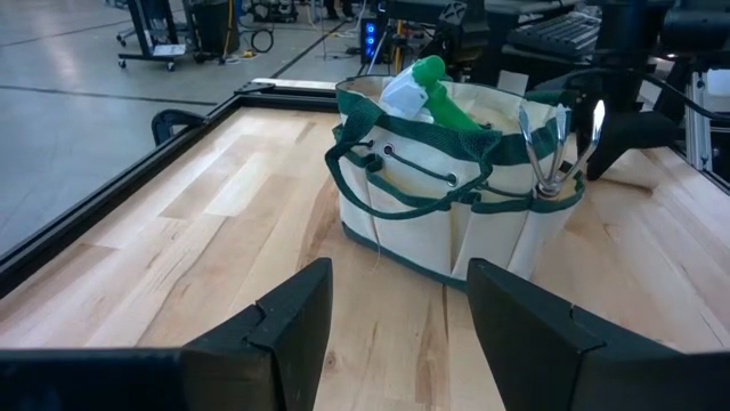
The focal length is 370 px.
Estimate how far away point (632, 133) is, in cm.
38.1
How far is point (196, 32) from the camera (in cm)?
368.5
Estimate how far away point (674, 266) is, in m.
0.357
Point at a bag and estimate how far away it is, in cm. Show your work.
Pixel: (441, 206)
Edges: (326, 162), (575, 204)
Size in the image = √((575 − 326)² + (204 − 162)²) = 253 px
True size ≈ 18.7 cm
Depth = focal length × true size ÷ size in the image = 370 × 18.7 ÷ 253 = 27.3 cm
